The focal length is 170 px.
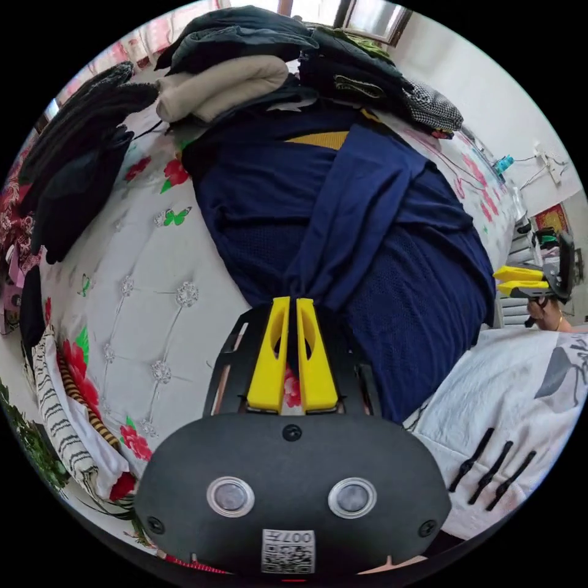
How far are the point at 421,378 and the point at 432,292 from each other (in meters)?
0.137

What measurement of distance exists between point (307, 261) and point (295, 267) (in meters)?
0.017

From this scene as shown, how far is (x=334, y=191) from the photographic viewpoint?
0.228 meters

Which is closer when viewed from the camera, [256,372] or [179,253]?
[256,372]

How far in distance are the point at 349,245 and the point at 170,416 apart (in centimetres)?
35.9

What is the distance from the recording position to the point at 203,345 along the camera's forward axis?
0.655 ft

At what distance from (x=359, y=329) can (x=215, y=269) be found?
0.672 feet

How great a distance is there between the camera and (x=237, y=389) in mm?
63

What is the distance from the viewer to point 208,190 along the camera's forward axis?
21.3 cm

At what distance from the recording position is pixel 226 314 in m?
0.208

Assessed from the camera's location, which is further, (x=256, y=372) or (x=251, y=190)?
(x=251, y=190)

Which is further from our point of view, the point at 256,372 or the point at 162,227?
the point at 162,227

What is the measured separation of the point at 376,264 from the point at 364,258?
0.072ft

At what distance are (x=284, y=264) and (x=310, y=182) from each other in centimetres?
14.5

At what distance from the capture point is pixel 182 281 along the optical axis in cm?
20.7

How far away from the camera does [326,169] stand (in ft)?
0.800

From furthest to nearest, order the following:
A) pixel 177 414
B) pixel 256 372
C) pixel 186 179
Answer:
pixel 186 179 > pixel 177 414 > pixel 256 372

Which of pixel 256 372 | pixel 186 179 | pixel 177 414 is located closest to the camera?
pixel 256 372

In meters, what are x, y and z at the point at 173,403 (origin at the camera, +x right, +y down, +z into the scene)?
(-0.176, 0.149, 0.182)

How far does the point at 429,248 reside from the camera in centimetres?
23.8

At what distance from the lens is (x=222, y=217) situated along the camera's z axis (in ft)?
0.680

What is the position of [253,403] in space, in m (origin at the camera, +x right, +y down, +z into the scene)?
(-0.017, 0.042, 0.060)

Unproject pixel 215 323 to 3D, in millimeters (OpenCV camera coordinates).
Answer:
(-102, 31, 205)
